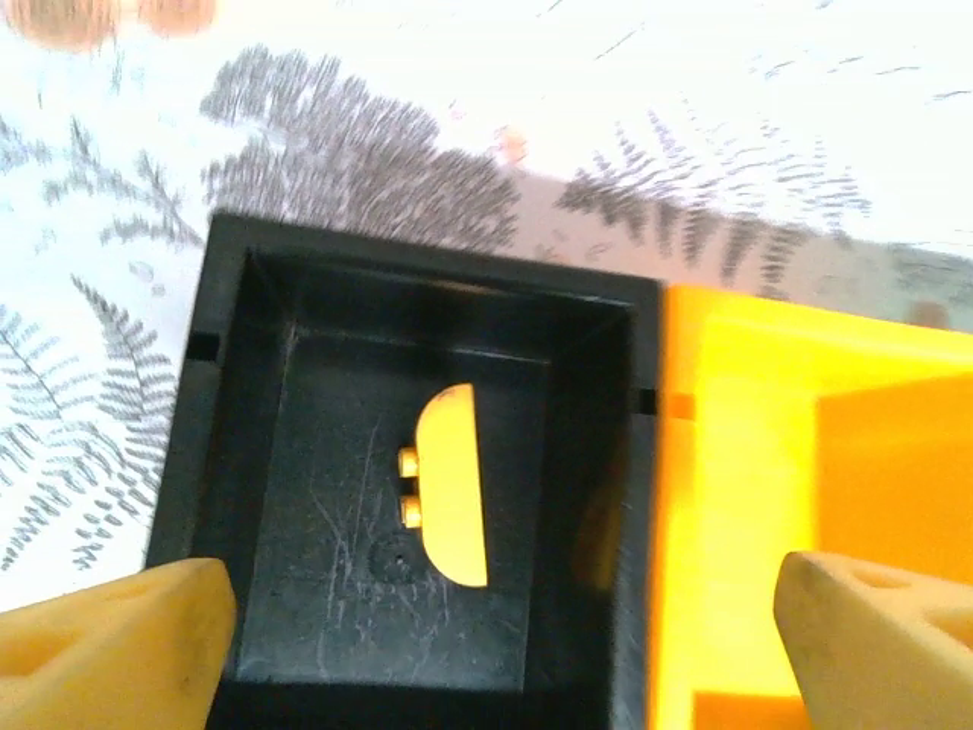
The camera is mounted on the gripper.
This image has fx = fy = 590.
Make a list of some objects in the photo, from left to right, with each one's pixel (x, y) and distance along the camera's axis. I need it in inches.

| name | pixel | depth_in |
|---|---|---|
| black plastic bin | [313, 356] | 8.5 |
| yellow plastic toy piece | [446, 507] | 7.3 |
| yellow plastic toy piece | [785, 428] | 9.7 |

